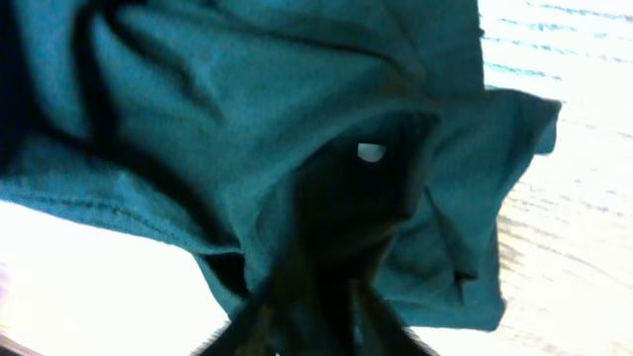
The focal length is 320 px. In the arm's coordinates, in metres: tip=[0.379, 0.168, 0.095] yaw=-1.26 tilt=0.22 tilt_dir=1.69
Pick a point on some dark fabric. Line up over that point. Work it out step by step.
Dark fabric: pixel (212, 102)
Going straight down, the gripper lands at: (352, 170)
Error right in the picture: about -0.059 m
Error up in the picture: about 0.046 m
Picture right, in the arm's axes = (cos(yaw), sin(yaw)) = (cos(-1.26), sin(-1.26)) = (0.306, -0.952)
Picture up, in the arm's axes = (-sin(yaw), cos(yaw)) = (0.952, 0.306)
Move = error right * picture right + error up * picture up = -0.059 * (0.306, -0.952) + 0.046 * (0.952, 0.306) = (0.026, 0.070) m
New position = tip + move = (0.379, 0.168) + (0.026, 0.070) = (0.405, 0.238) m
Length of the move = sqrt(0.026^2 + 0.070^2) = 0.075 m
Lined up before the move (within 0.02 m)? 0.075 >= 0.02, so no
